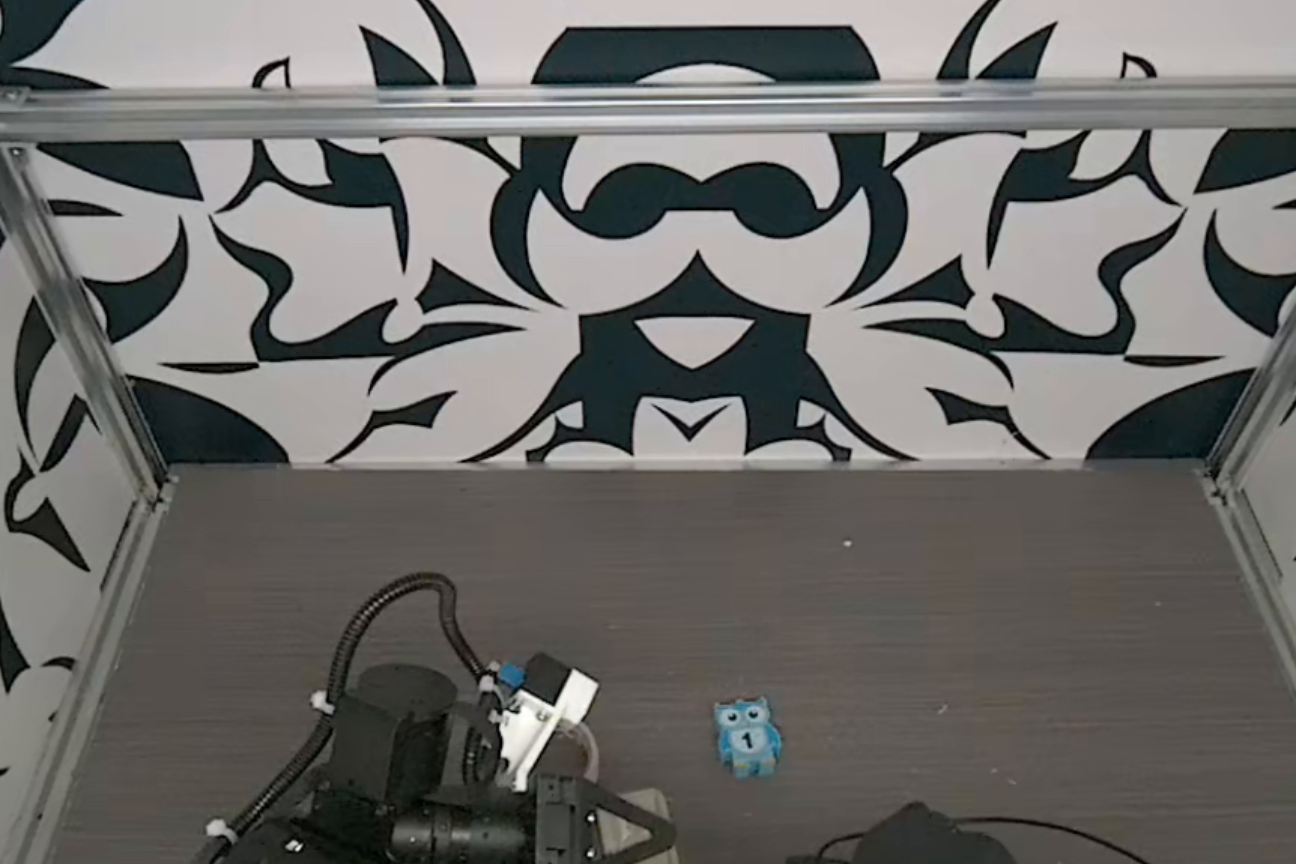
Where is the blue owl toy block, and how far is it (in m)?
(747, 732), 1.004 m
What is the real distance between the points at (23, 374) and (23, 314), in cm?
6.0
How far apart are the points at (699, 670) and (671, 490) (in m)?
0.25
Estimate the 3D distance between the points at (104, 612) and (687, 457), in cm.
63.5
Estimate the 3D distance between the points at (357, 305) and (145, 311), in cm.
21.2
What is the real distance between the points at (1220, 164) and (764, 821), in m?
0.71
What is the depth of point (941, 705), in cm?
104.3
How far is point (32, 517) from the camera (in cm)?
105.2
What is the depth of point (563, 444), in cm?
124.6
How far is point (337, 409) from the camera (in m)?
1.22
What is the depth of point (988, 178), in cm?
102.0
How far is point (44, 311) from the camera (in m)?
1.07
